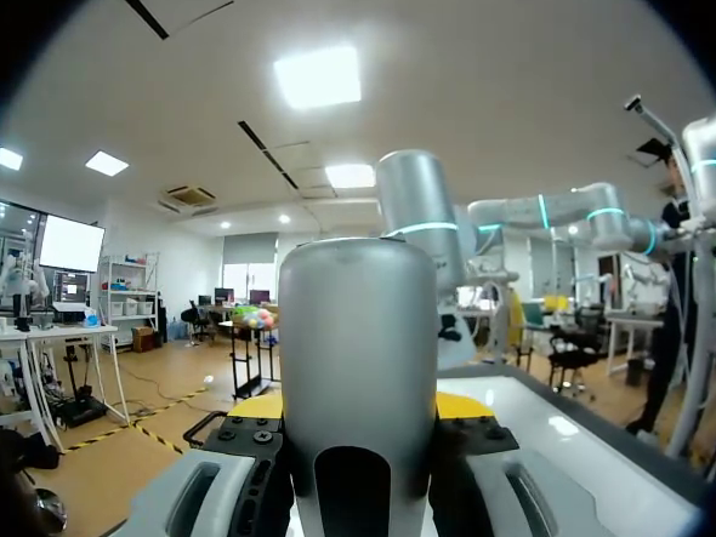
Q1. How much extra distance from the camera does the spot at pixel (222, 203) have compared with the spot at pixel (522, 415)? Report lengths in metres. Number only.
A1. 3.66

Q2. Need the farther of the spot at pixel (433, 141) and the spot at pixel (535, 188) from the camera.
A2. spot at pixel (535, 188)

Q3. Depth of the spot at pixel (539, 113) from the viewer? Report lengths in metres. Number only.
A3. 1.60

